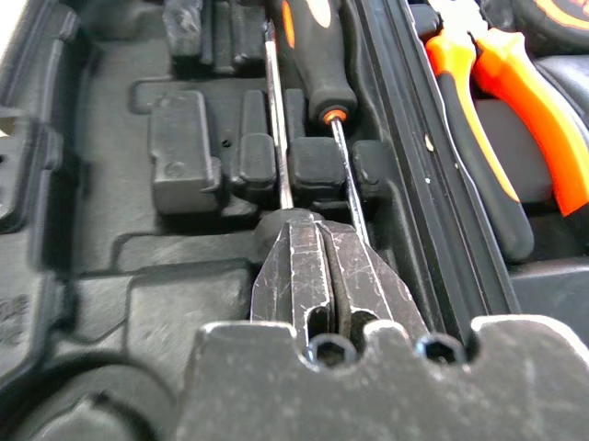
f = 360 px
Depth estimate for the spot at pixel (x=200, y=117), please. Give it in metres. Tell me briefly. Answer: Its depth is about 0.138 metres.
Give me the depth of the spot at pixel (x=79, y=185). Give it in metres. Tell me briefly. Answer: The depth is 0.141 metres.
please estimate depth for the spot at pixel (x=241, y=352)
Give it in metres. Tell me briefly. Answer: Roughly 0.048 metres.
